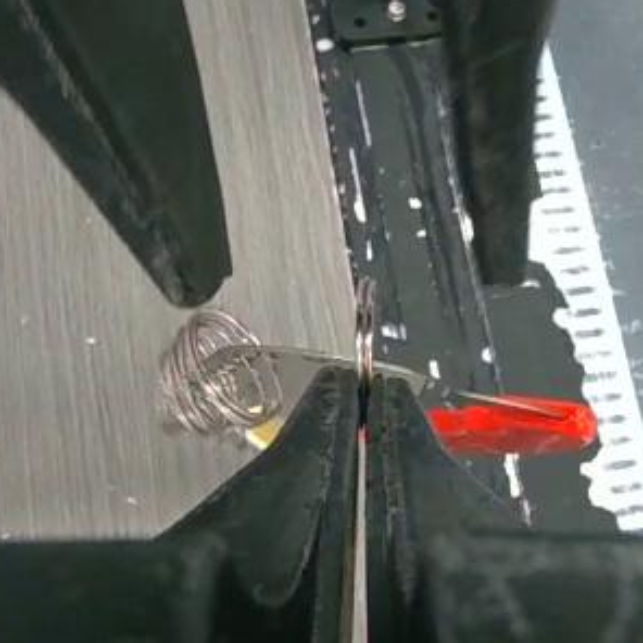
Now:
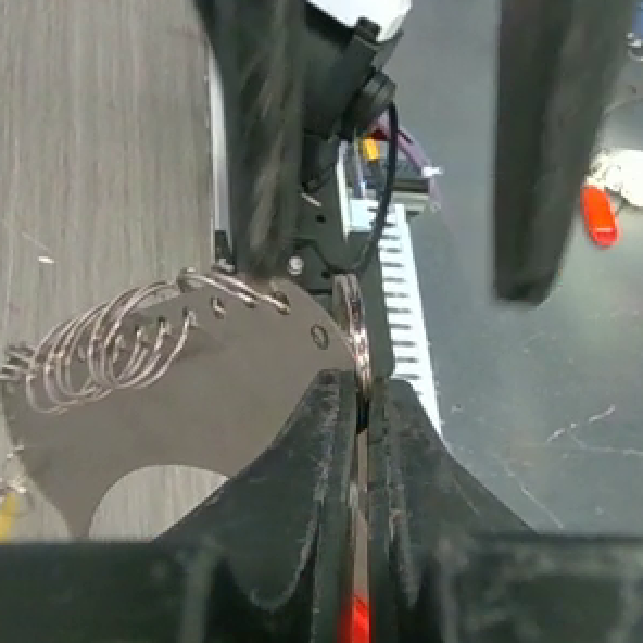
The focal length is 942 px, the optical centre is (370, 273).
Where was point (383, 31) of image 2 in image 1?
out of view
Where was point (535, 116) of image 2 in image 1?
moved
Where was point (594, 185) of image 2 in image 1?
out of view
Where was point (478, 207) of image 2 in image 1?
out of view
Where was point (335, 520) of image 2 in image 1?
on the gripper
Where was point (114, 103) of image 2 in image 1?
out of view
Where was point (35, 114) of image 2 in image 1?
out of view
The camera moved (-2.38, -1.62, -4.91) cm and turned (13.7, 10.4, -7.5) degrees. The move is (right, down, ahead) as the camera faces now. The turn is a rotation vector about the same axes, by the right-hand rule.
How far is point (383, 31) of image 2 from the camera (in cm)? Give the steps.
Match in image 1: out of view, so can't triangulate
Estimated depth ≈ 48.2 cm
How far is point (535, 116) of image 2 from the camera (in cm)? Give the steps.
Match in image 1: it moved, so can't triangulate
Estimated depth ≈ 10.9 cm
